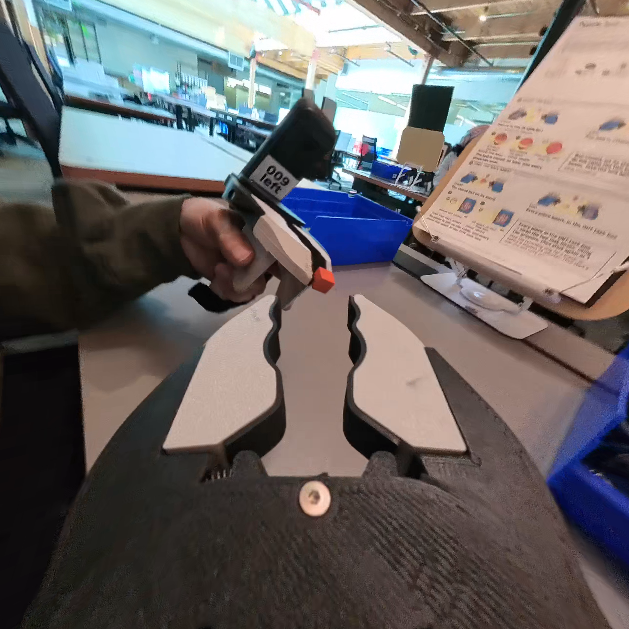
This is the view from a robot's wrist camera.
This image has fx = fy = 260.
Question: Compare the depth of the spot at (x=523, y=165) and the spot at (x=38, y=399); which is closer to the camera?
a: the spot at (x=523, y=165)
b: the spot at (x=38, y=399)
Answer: b

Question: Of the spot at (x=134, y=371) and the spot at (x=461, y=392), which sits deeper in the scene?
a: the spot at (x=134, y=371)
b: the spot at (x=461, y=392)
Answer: a

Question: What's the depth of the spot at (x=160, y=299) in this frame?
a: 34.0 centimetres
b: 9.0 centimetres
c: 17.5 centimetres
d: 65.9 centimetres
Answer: a

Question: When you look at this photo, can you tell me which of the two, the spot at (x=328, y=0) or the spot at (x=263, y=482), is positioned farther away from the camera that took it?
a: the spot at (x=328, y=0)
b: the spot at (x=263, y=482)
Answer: a

